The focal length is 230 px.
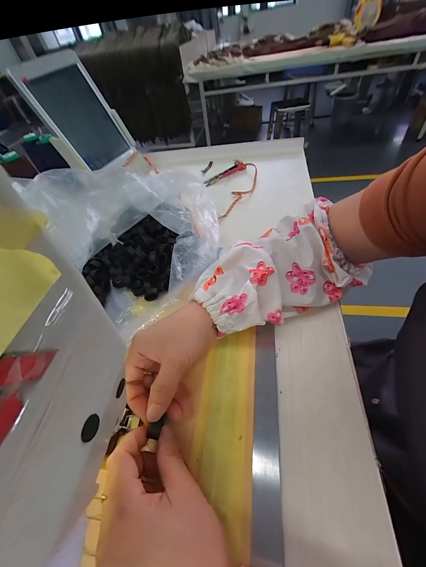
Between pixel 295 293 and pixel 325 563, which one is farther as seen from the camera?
pixel 295 293

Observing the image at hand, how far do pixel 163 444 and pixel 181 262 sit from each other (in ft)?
0.69

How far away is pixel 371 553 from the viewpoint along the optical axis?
162mm

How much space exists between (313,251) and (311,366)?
4.83 inches

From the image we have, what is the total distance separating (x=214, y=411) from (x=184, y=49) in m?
2.57

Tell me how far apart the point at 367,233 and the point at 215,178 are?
371 millimetres

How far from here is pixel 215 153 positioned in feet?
1.92

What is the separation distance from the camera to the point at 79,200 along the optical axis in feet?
1.21

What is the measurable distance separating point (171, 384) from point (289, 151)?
58.5 cm

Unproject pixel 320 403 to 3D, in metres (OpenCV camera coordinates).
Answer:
(0.104, 0.115, 0.226)

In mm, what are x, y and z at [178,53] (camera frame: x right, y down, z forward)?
(-261, -1754, 1751)

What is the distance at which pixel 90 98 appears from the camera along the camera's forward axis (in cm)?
48.6

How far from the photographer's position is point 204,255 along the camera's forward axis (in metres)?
0.34

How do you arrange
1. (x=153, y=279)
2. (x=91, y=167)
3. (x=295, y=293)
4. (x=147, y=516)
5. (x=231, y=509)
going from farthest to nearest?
(x=91, y=167), (x=153, y=279), (x=295, y=293), (x=231, y=509), (x=147, y=516)

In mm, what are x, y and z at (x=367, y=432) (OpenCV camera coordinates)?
(135, 130, 205)

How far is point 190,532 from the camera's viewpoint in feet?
0.49

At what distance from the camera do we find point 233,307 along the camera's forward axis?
21.8 cm

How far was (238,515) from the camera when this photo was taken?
17.9 cm

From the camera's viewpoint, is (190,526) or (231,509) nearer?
(190,526)

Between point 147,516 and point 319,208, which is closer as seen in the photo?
point 147,516

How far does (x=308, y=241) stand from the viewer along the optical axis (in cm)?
25.1

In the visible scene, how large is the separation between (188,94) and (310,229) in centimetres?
260.2

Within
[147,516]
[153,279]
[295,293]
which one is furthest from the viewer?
[153,279]
